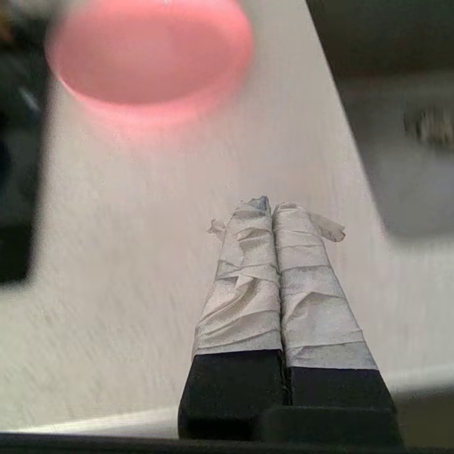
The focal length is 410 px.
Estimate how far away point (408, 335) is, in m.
0.29
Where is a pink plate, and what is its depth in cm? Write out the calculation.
Position in the image: (149, 57)
Endpoints: (50, 61), (249, 61)
Span in the image = 249 − 50 = 199 px
Physical span ≈ 18.4 cm
Depth = focal length × physical span / span in the image = 410 × 18.4 / 199 = 37.9 cm
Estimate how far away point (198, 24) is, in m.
0.44
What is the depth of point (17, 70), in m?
0.41
